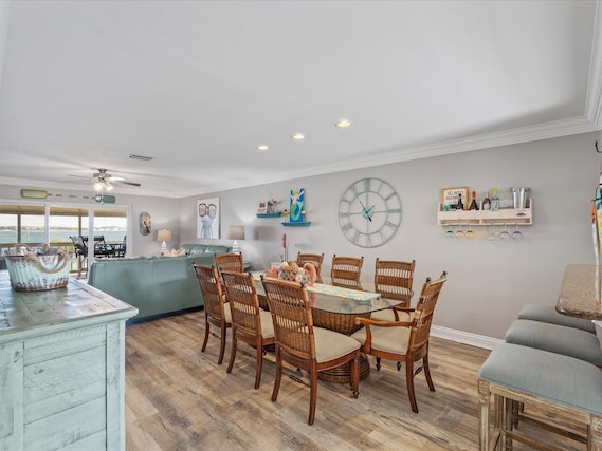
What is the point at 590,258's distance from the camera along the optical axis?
3.03 m

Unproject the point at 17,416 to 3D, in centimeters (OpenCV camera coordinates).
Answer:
(-83, 56, 87)

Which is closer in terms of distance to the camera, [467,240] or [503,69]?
[503,69]

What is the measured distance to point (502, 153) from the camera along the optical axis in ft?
11.5

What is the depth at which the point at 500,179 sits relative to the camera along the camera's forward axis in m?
3.50

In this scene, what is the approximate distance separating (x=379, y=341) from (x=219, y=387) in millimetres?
1399

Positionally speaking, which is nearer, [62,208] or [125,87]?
[125,87]

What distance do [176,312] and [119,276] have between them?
1140 millimetres

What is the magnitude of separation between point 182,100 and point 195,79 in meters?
0.41

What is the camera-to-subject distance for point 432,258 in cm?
399

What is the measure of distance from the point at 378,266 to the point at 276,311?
1.62 meters

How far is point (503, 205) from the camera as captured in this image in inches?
136

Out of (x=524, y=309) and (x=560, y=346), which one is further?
(x=524, y=309)

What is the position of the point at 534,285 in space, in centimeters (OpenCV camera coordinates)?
(239, 62, 332)

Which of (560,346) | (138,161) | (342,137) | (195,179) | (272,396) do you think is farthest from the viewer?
(195,179)

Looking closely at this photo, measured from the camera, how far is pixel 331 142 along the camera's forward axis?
3.74m

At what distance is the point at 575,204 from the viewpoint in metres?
3.12

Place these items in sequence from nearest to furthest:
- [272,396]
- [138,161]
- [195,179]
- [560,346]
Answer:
[560,346], [272,396], [138,161], [195,179]

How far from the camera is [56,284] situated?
1332 millimetres

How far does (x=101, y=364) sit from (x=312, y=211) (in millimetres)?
4398

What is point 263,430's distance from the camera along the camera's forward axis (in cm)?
208

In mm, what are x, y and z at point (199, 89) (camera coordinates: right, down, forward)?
(-761, -1017, 2291)

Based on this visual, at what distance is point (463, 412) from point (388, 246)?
2.30 metres
